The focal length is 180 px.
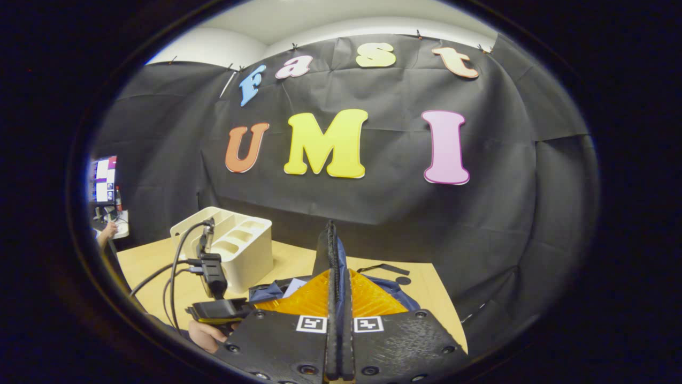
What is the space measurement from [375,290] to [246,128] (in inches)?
41.15

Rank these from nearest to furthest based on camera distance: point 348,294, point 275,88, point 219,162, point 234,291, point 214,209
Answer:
point 348,294 → point 234,291 → point 214,209 → point 275,88 → point 219,162

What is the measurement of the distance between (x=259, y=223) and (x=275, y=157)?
15.09 inches

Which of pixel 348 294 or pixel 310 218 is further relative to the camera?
pixel 310 218

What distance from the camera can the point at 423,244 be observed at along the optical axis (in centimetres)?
59.2

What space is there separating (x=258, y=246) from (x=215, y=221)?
0.299 meters

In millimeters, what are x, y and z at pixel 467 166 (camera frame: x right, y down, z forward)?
(419, -109, 473)

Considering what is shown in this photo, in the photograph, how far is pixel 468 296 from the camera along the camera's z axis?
0.487 metres

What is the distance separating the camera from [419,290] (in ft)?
1.476

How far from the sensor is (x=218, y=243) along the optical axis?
1.318ft

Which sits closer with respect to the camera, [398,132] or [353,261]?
[398,132]

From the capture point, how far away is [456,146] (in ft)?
1.560

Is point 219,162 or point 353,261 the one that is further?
point 219,162

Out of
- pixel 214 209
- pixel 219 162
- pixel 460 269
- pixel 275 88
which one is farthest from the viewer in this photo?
pixel 219 162

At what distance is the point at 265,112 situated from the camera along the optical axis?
79.9 cm

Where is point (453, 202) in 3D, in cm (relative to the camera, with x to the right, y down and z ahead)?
(39.1, 3.0, 52.0)

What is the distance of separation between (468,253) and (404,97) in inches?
28.61

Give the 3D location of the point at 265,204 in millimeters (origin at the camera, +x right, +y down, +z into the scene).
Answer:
(-358, 59, 776)

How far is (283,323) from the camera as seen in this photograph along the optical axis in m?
0.054

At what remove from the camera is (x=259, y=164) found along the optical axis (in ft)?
2.602

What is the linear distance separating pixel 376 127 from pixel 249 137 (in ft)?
2.166

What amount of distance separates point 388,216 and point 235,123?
1040mm

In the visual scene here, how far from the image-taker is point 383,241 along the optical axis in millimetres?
628
